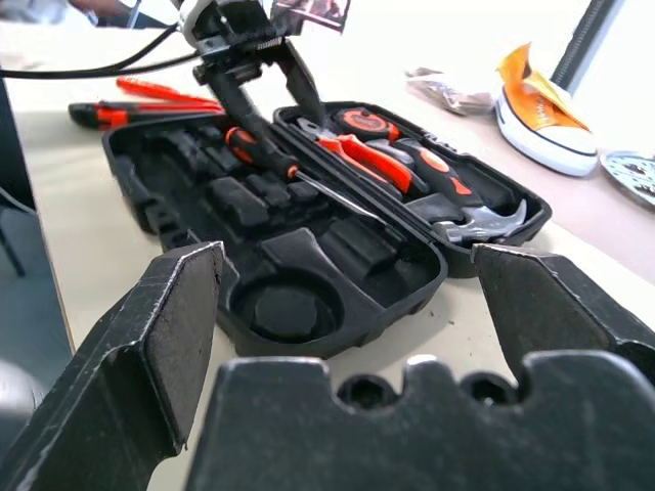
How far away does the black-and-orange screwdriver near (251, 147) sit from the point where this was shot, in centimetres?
31.6 cm
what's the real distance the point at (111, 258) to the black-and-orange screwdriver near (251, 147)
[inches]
5.3 in
